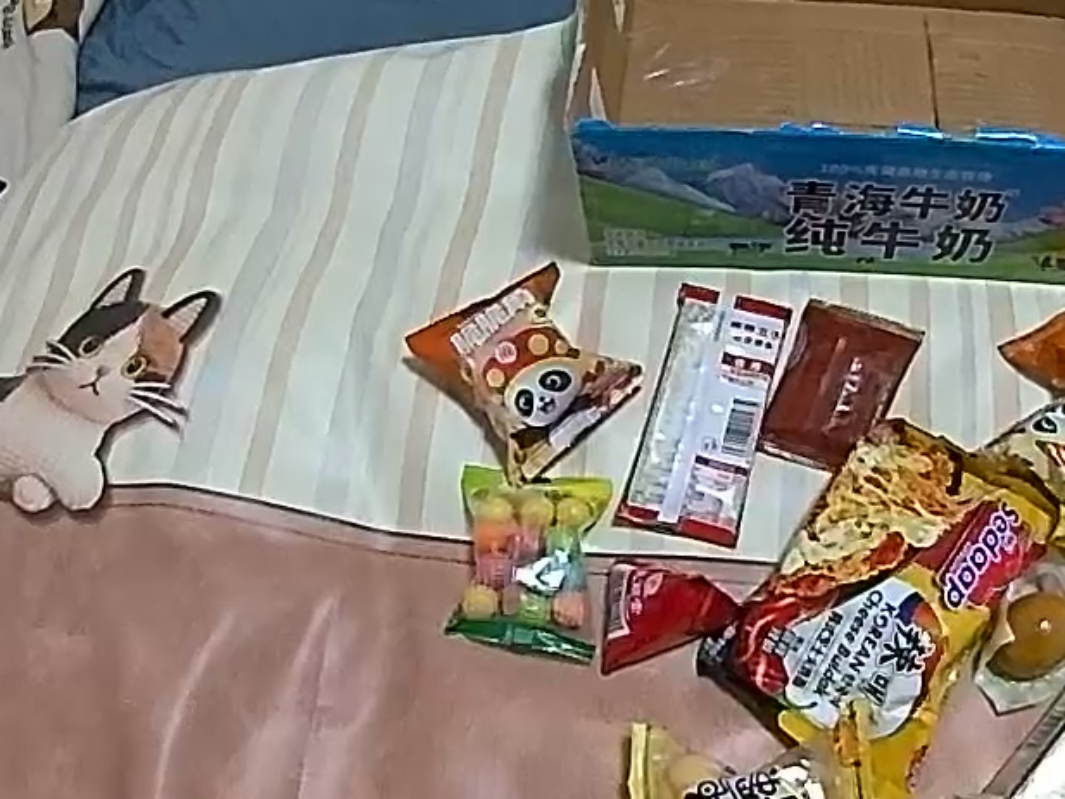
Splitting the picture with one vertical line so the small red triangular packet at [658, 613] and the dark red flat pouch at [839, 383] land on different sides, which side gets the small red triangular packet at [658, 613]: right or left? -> Left.
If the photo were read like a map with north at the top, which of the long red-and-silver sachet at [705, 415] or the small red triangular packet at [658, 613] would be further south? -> The small red triangular packet.
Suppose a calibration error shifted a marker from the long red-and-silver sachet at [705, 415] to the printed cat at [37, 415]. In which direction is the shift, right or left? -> Left.
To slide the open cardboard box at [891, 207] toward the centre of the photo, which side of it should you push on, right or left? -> Right.
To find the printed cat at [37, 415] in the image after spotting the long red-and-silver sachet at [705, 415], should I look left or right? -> Left.
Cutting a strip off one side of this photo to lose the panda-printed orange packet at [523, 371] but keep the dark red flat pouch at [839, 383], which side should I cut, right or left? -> Left.
